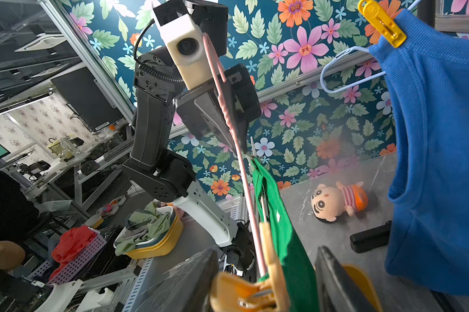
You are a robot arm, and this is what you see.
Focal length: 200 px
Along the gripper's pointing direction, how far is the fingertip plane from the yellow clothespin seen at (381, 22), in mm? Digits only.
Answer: 156
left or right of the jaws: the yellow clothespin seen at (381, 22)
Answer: right
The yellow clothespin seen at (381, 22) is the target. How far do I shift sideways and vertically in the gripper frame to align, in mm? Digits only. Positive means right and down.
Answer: (113, -103)
